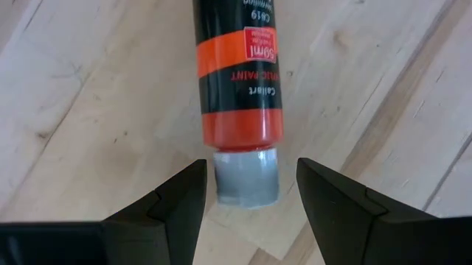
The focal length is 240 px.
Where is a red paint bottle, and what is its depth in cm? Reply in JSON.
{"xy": [234, 22], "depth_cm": 8.7}
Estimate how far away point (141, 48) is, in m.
0.121
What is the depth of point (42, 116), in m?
0.123
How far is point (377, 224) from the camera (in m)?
0.061
